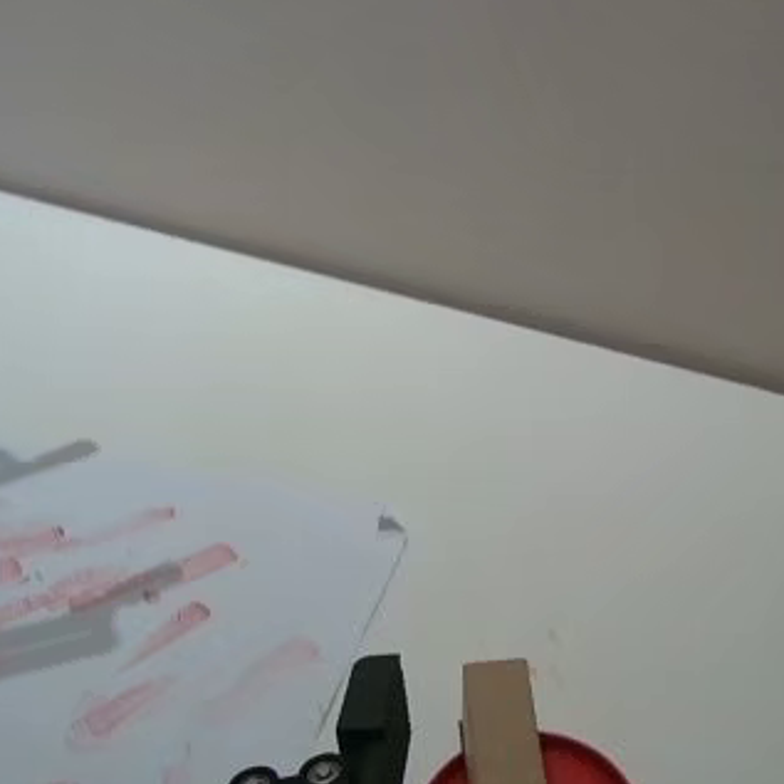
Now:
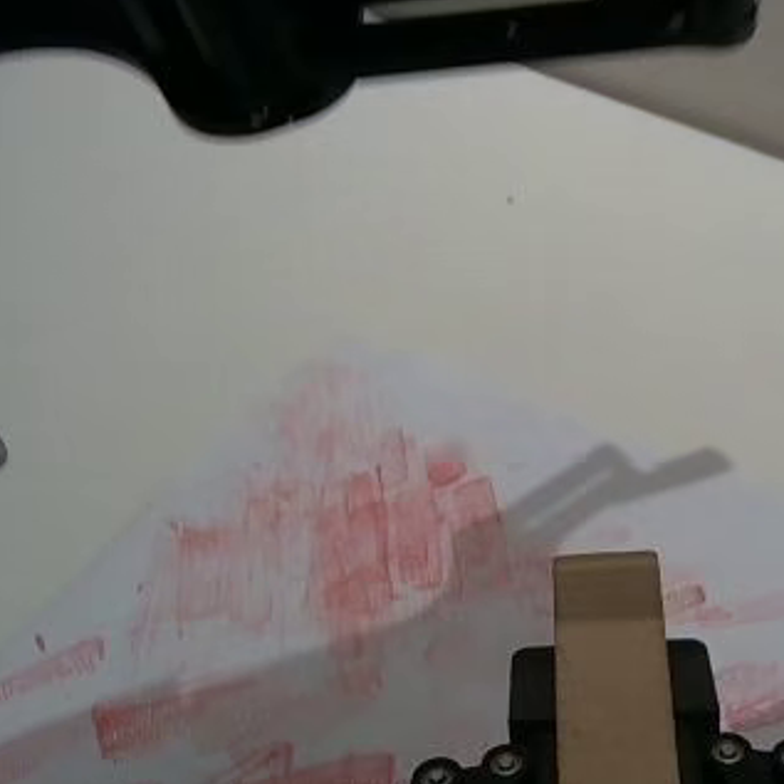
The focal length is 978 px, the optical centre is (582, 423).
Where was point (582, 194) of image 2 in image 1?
[0, 275]
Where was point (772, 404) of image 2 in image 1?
[137, 403]
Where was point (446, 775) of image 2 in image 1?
on the gripper
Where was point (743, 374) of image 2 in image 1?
[117, 387]
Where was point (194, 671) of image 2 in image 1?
out of view
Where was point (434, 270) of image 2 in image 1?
out of view
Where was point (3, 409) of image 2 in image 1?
out of view
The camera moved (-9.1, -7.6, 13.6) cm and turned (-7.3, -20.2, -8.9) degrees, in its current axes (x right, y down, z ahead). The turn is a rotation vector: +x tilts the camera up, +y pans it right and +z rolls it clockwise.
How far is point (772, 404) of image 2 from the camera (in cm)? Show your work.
Match in image 1: (137, 403)
Lens distortion: small
With the camera's turn undone = (137, 403) rotated by (7.3, 20.2, 8.9) degrees = (522, 246)
Parallax in x = 522 - 772 = -250 px
Pixels from centre = 522 - 582 = -60 px
Depth = (focal length * move right - pixels from centre * move ahead) / parallax = (978 * (-9.1) - (-60) * 13.6) / (-250) = (-8899.8 - (-816)) / (-250) = -8083.8 / (-250) = 32.3 cm
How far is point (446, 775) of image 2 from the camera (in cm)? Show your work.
Match in image 1: it moves with the camera, so can't triangulate
Estimated depth: about 14.3 cm
